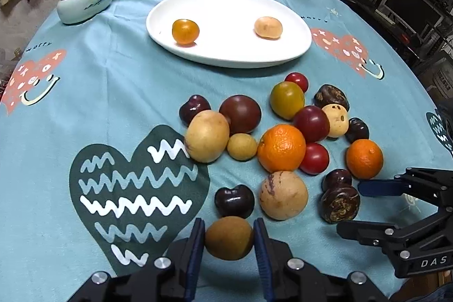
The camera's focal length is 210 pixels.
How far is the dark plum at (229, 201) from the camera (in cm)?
16.4
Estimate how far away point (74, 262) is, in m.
0.141
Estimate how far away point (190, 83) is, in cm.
22.9
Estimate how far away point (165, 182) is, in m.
0.182
